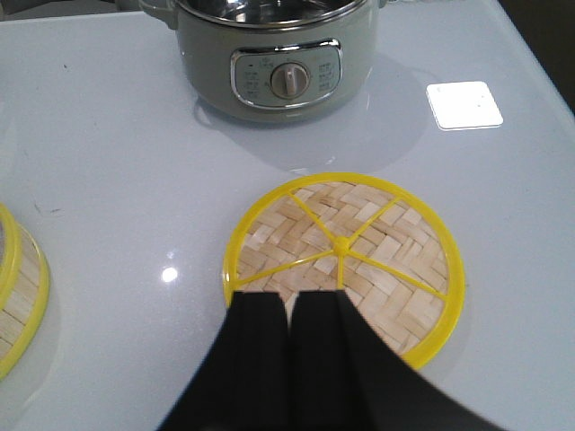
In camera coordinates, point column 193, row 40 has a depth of 47.9 cm.
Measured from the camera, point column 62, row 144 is 55.1 cm away.
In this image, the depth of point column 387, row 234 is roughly 41.2 cm.
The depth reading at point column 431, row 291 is 38.6 cm.
